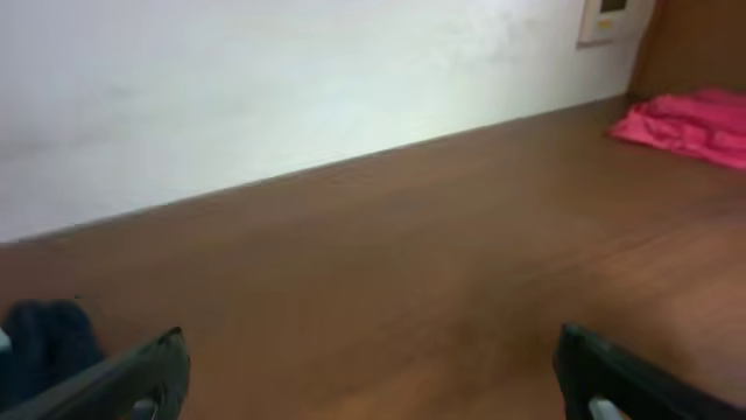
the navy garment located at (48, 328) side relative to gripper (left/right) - left
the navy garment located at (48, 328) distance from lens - 329 mm
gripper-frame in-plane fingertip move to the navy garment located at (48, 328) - 286 mm left; 165 mm down
